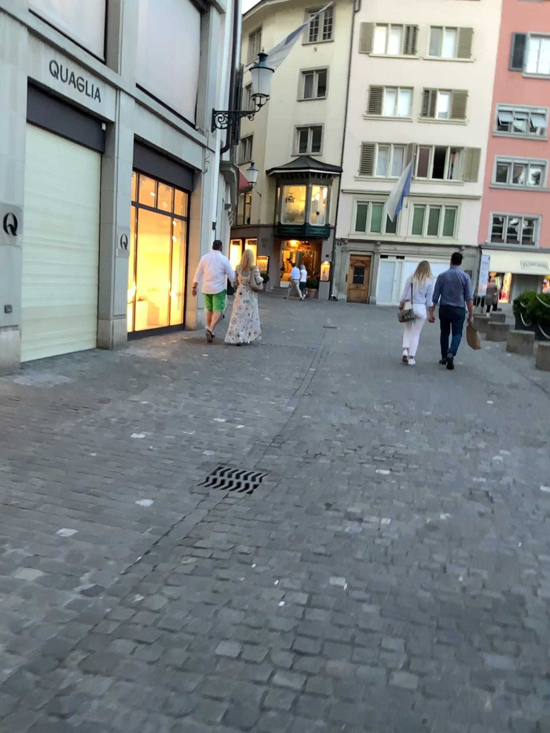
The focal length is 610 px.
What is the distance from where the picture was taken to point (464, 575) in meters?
2.74

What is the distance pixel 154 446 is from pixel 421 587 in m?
2.42

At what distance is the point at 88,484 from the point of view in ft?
12.0

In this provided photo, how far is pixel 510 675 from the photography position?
2.05 meters

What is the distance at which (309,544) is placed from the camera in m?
3.01

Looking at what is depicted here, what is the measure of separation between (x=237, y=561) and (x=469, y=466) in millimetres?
2293

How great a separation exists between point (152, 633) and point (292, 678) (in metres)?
0.55

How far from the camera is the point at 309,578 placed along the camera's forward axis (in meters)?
2.66

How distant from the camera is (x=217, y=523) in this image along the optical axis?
3.21 m

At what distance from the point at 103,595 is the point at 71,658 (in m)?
0.40

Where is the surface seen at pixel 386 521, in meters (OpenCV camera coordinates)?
(0.62, 0.89, 3.34)

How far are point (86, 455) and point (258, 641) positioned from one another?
234 cm

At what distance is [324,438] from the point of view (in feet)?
16.3

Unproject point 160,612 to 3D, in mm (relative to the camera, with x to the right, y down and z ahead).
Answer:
(-435, 975, 2340)

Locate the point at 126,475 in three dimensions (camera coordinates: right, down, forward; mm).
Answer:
(-932, 737, 3850)

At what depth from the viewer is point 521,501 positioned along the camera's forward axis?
379 centimetres

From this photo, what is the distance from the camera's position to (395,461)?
4465mm
